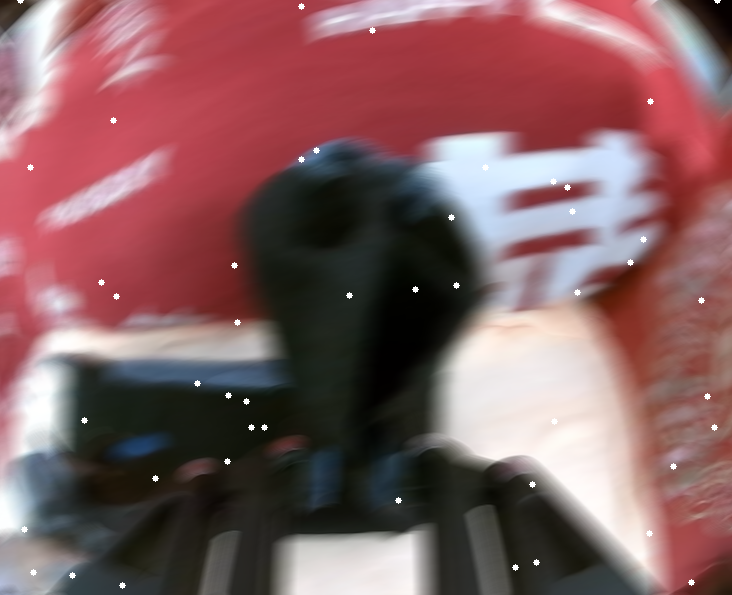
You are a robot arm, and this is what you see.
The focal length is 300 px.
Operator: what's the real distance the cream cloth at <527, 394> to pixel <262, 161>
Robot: roughly 31.4 cm
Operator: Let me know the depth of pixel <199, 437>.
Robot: roughly 25.4 cm
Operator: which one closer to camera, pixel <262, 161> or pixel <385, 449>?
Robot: pixel <385, 449>
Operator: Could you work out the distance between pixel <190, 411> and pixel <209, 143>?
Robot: roughly 27.9 cm
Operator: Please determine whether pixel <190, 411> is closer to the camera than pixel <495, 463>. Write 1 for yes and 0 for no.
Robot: 0
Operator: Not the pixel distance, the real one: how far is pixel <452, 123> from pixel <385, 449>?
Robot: roughly 21.8 cm
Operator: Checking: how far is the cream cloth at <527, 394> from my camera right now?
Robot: roughly 24.5 cm
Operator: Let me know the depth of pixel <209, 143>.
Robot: roughly 20.8 cm
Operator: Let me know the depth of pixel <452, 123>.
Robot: roughly 19.2 cm
